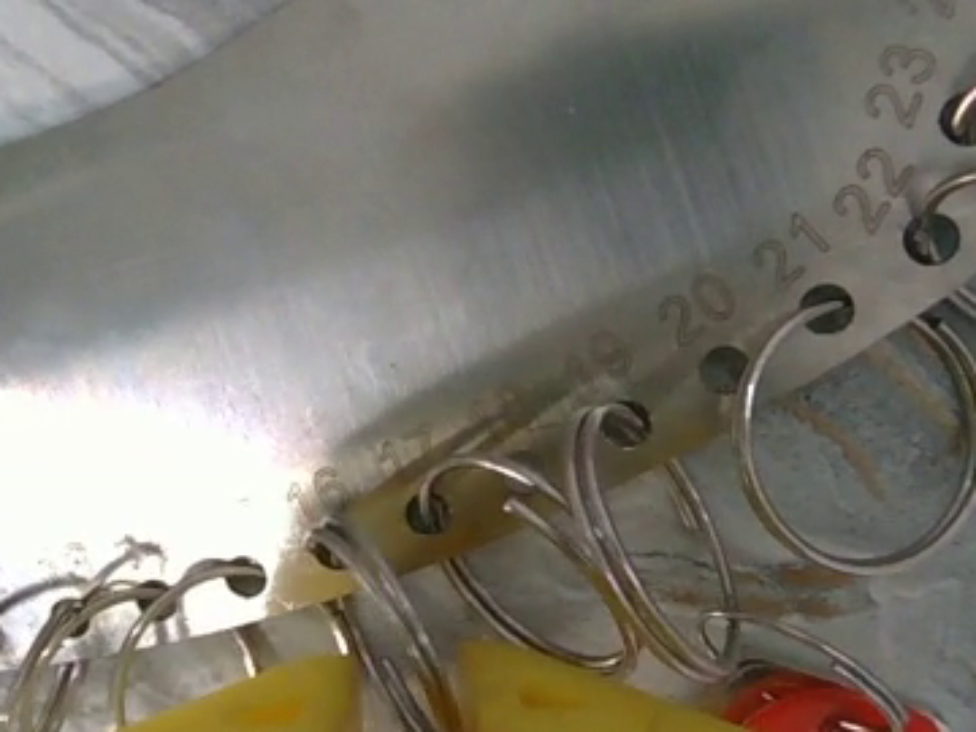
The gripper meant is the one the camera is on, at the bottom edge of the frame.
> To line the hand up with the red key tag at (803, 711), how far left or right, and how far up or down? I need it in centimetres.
Right 3.5 cm, down 0.1 cm.
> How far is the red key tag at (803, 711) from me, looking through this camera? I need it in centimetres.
Roughly 9.4 cm.
